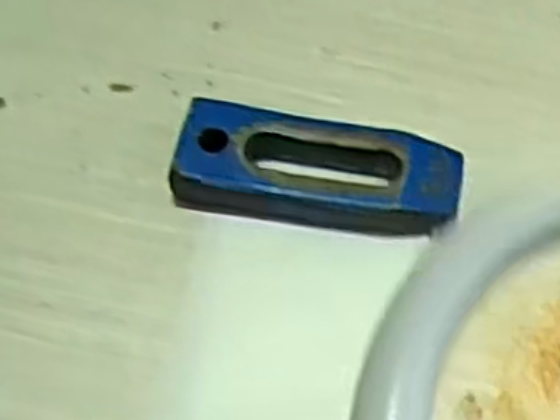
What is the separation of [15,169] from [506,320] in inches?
10.05

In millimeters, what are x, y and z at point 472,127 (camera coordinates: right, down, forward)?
(101, -44, 517)

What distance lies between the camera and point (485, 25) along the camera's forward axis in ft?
1.827

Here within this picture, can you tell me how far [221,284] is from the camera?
1.596 ft

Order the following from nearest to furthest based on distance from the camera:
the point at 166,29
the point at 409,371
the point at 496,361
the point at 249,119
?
the point at 409,371
the point at 496,361
the point at 249,119
the point at 166,29

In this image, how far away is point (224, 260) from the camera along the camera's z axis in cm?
49.2

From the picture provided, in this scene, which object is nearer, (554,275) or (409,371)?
(409,371)

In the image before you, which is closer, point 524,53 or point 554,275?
point 554,275

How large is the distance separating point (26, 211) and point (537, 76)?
27.7 cm

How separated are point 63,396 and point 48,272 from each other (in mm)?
62

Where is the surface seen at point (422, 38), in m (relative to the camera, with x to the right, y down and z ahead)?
(0.080, -0.096, 0.553)

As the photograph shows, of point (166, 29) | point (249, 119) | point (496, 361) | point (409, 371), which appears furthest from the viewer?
point (166, 29)

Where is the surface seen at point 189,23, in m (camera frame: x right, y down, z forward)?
(-0.049, -0.104, 0.570)

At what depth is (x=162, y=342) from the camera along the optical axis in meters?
0.471

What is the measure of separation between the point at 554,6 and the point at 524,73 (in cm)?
5.3

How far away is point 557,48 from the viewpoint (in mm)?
550

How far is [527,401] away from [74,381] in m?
0.206

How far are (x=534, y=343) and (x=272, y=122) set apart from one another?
0.171 metres

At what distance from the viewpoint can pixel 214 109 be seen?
1.665ft

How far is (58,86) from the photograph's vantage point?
0.551 m

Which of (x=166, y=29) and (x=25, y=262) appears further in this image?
(x=166, y=29)

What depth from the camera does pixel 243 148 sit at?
1.640 ft

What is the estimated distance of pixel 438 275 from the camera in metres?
0.248
